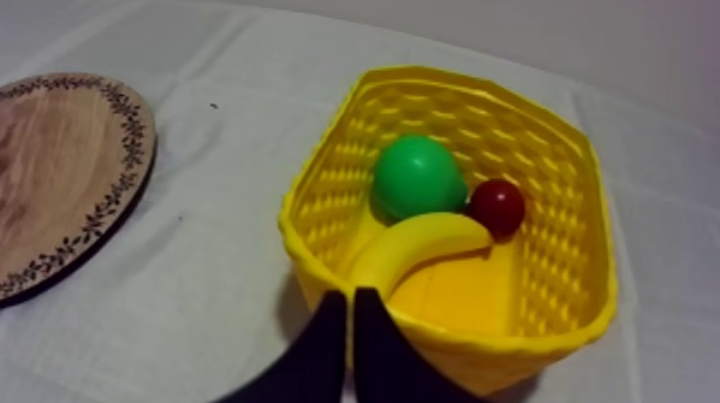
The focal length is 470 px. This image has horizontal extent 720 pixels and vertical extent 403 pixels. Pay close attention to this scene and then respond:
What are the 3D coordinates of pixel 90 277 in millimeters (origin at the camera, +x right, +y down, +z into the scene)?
(-194, 55, 293)

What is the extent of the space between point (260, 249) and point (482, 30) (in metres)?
0.462

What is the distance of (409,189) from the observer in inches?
13.31

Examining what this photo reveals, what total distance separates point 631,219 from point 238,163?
1.282 ft

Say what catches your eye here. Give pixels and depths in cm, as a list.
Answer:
- banana (415, 248): 32.1 cm

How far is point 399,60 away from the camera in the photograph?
1.869 ft

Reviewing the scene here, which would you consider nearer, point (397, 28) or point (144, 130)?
point (144, 130)

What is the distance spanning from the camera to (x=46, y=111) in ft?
1.336

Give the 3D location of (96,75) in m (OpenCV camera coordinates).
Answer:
(-0.293, -0.140, 0.446)

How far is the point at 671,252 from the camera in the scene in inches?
15.73

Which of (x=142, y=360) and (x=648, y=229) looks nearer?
(x=142, y=360)

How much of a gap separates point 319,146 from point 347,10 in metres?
0.443

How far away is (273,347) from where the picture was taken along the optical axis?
0.284 metres

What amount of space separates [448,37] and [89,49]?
19.33 inches

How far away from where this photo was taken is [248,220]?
354 millimetres

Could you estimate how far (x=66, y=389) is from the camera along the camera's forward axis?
233 millimetres

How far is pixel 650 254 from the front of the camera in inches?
15.44
